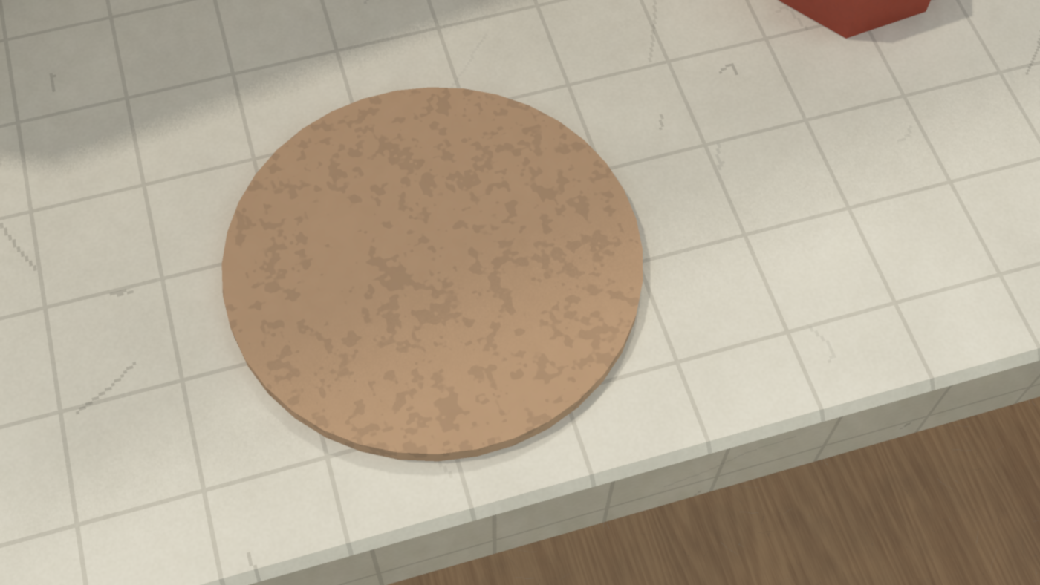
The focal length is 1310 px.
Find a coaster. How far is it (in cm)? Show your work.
Pixel: (432, 273)
Endpoints: (222, 273), (642, 273)
Span in pixels = 642 - 222 = 420 px
True span ≈ 8.9 cm
Distance from the camera = focal length × true span / span in pixels = 1310 × 8.9 / 420 = 27.8 cm
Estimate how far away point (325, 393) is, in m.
0.264
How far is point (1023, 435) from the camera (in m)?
1.133
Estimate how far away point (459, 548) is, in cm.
27.1
